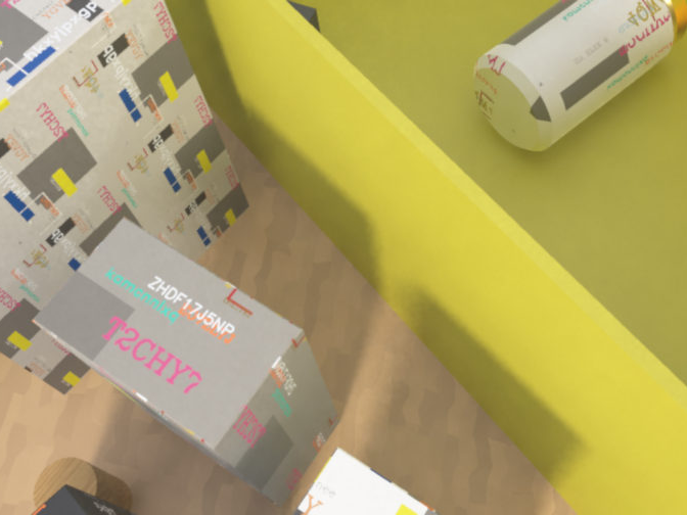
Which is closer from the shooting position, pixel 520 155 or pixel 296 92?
pixel 296 92

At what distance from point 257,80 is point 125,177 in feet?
0.285

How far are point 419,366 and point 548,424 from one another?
0.397ft

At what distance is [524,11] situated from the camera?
0.601 meters

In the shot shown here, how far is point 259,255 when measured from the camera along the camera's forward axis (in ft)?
1.761

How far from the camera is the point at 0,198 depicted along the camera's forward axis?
1.210 feet

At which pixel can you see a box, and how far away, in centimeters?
(197, 358), 33.8 centimeters

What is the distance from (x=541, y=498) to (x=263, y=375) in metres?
0.209

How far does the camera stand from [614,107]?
0.557 m

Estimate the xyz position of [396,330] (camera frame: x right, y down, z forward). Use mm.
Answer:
(33, 46, 505)

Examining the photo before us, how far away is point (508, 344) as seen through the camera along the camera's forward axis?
1.178ft

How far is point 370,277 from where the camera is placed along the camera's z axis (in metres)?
0.506

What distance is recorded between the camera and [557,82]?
48.9 cm

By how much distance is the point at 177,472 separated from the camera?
480 mm

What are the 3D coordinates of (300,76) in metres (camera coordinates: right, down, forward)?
(-0.020, -0.083, 0.367)

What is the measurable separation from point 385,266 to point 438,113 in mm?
161
